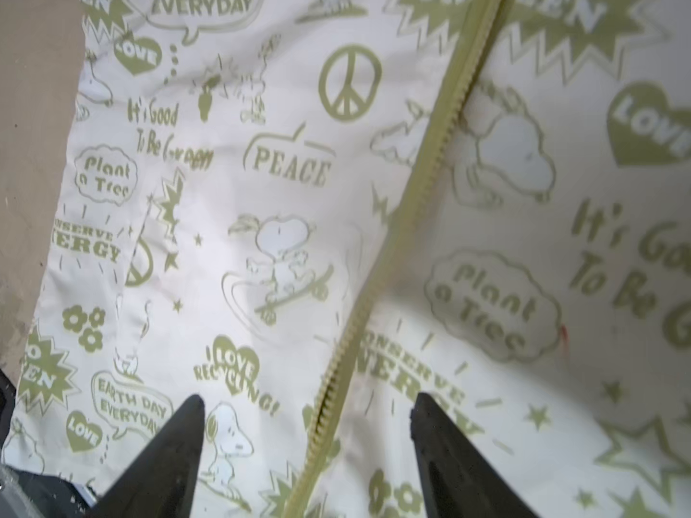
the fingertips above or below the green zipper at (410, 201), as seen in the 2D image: below
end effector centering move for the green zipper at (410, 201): 0.045 m to the right, 0.034 m up
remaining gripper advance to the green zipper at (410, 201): 0.070 m
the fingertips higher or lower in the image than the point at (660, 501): higher
